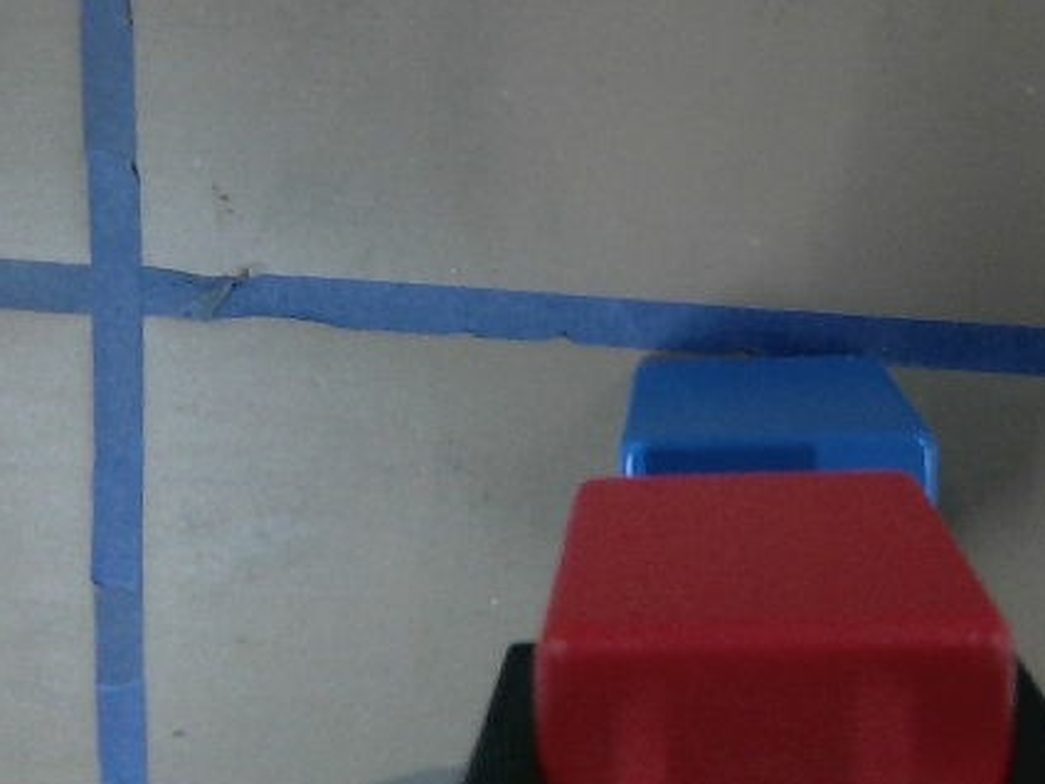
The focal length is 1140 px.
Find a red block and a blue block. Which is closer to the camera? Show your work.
Red block: at (777, 647), depth ~ 11.9 cm
Blue block: at (777, 422), depth ~ 18.5 cm
Comparison: 11.9 < 18.5
Closer: red block
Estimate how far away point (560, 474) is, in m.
0.230
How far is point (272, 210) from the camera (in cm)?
22.0
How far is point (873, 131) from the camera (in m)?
0.217
